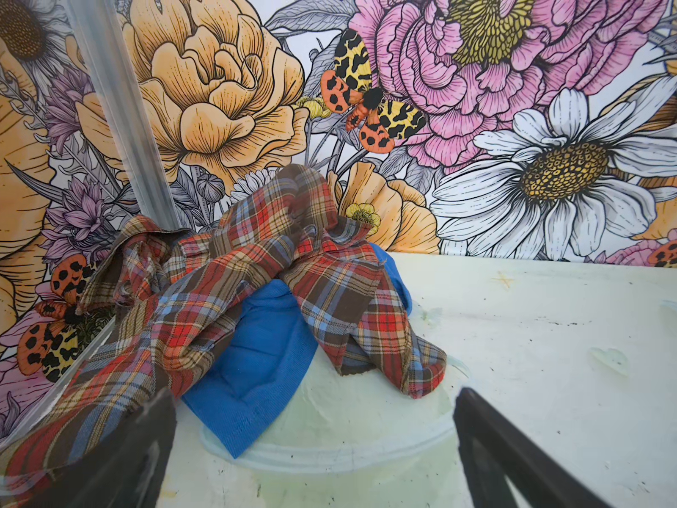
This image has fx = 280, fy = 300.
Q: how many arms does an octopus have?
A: an octopus has eight arms.
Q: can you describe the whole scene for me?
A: a red and brown plaid shirt lies crumpled over a bright blue cloth on a pale, slightly marked surface. behind them is a wall covered in big illustrated flowers in orange, pink, white and purple, with some orange and yellow spotted butterflies or moths. two dark gripper fingers poke in from the bottom of the view.
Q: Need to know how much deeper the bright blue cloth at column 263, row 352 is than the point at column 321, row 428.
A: roughly 0.051 metres
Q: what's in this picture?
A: a plaid shirt and a blue cloth are bunched up on a pale surface in front of a colorful floral backdrop.
